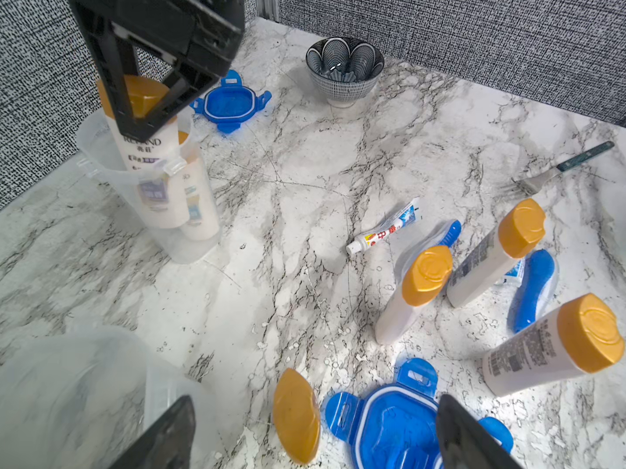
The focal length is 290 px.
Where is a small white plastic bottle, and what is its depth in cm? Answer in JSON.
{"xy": [517, 234], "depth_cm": 20.6}
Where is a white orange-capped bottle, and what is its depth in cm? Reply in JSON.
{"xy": [427, 276], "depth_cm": 18.7}
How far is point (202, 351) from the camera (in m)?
0.266
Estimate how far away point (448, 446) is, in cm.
7.9
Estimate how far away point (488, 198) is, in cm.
37.1
